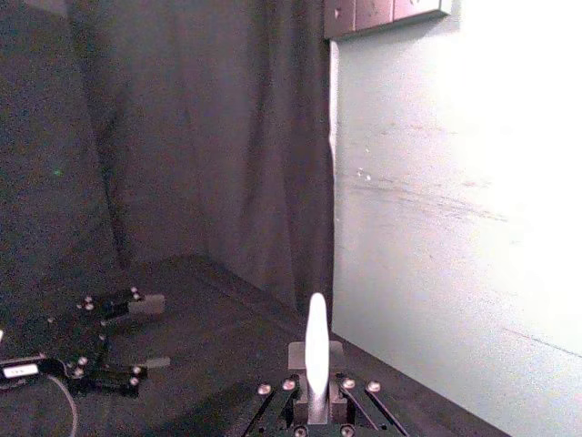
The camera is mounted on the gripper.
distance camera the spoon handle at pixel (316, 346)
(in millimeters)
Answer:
145
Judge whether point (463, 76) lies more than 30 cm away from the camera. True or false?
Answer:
True
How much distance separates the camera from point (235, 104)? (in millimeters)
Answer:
769
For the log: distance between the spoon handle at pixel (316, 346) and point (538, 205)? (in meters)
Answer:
0.561
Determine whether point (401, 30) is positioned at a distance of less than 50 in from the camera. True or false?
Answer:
True
